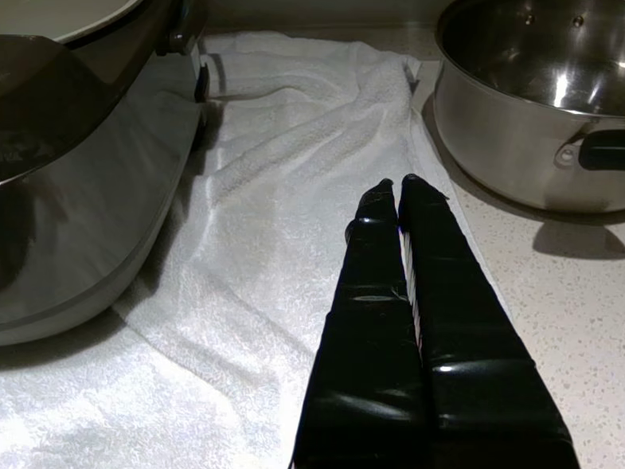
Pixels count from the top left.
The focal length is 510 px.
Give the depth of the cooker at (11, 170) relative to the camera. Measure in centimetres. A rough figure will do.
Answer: about 25 centimetres
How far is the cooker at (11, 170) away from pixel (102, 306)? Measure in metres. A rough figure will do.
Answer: about 0.12 metres
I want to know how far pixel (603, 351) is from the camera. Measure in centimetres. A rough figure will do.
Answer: about 32 centimetres
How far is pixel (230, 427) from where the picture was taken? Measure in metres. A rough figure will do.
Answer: about 0.31 metres
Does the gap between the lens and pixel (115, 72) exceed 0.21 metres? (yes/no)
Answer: yes
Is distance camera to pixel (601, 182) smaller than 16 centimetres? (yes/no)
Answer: no
